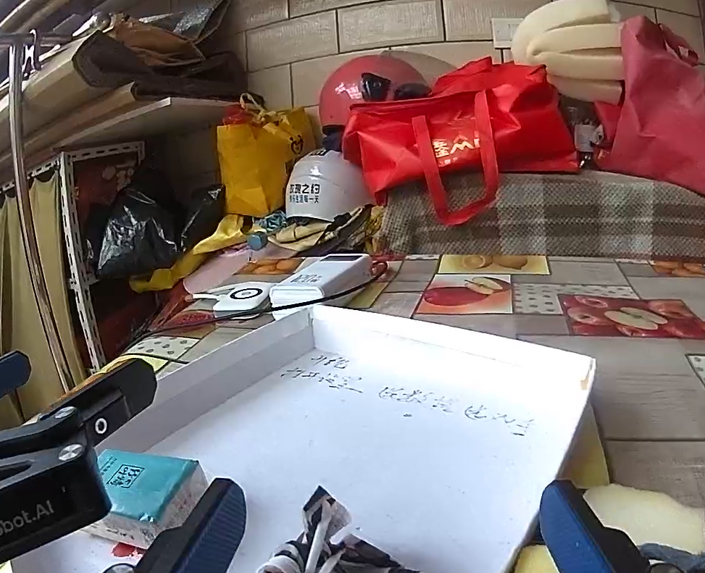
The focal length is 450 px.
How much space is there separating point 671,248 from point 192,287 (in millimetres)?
985

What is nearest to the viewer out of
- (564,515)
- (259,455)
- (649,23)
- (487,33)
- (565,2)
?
(564,515)

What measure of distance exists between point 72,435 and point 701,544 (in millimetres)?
230

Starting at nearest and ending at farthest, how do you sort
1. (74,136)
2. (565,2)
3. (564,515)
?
1. (564,515)
2. (565,2)
3. (74,136)

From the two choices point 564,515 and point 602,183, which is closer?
point 564,515

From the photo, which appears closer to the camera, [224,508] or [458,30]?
[224,508]

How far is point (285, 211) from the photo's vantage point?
1.010 meters

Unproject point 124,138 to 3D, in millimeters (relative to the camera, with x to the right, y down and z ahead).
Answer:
(-605, -415, 1046)

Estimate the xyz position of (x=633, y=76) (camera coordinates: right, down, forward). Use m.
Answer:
(0.456, -0.384, 0.593)

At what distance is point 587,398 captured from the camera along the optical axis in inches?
8.38

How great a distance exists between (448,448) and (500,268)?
40.2cm

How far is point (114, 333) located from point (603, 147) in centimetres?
123.6

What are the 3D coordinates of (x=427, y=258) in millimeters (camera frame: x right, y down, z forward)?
(112, -43, 667)

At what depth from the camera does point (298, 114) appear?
1073 millimetres

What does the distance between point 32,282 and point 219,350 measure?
0.711 m

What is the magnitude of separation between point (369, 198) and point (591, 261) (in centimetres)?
50.3

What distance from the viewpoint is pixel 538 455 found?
229mm

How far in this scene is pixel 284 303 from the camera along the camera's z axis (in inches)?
19.19

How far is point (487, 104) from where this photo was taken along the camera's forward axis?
0.695 meters

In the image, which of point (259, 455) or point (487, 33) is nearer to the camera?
point (259, 455)

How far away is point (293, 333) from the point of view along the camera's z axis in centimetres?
38.6

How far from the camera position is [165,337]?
18.67 inches

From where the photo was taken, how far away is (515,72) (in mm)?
710
